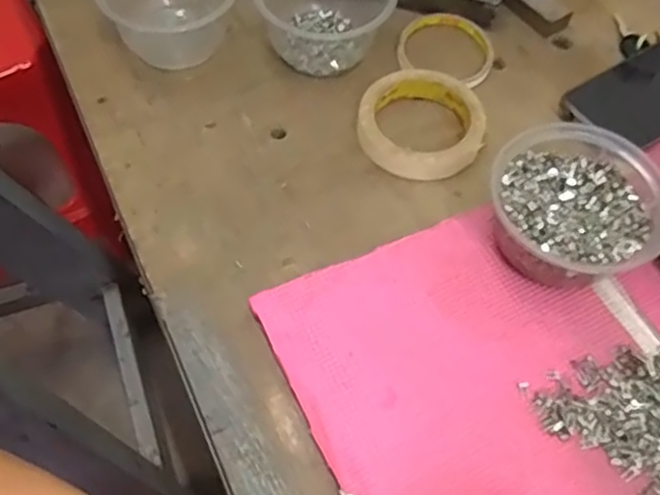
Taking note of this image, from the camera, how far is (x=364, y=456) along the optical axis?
0.416 m

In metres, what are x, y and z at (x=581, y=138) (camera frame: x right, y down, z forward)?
(0.173, -0.075, 0.484)

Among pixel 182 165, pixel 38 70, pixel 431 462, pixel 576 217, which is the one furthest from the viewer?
pixel 38 70

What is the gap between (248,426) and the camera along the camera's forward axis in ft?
1.410

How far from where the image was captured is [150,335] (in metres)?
1.142

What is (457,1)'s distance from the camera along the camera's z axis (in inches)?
24.25

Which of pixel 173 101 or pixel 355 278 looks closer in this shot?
pixel 355 278

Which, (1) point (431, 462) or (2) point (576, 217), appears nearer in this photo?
(1) point (431, 462)

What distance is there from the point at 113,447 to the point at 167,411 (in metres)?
0.206

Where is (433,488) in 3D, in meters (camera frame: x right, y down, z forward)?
(0.060, 0.142, 0.405)

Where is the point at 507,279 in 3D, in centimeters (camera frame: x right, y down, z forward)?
(12.3, 2.3, 48.3)

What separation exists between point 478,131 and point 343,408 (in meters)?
0.243

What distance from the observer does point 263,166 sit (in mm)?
538

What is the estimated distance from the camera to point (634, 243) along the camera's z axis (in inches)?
17.77

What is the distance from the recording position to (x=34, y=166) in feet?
4.673

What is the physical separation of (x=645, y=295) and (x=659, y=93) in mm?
318

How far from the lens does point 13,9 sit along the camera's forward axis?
1.039 metres

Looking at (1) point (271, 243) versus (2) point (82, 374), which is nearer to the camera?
(1) point (271, 243)

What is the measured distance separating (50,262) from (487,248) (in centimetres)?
66.8

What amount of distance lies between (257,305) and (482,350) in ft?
0.497

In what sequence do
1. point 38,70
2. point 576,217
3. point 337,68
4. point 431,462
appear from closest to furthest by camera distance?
point 431,462, point 576,217, point 337,68, point 38,70

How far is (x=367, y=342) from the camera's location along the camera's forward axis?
45.1 centimetres

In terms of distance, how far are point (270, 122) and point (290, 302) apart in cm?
17.1
